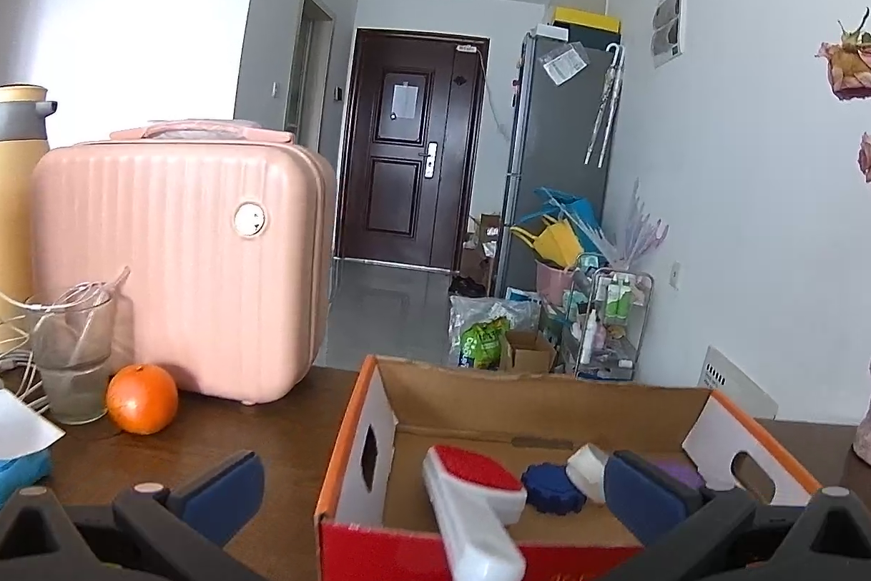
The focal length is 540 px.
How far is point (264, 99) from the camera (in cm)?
277.9
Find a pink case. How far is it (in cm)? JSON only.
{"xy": [214, 213], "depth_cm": 41.0}
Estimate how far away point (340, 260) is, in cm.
474.7
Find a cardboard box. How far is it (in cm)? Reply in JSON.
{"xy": [528, 352], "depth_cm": 223.4}
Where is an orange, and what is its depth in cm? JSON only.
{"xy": [142, 401], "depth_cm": 38.4}
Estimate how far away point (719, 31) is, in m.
1.43
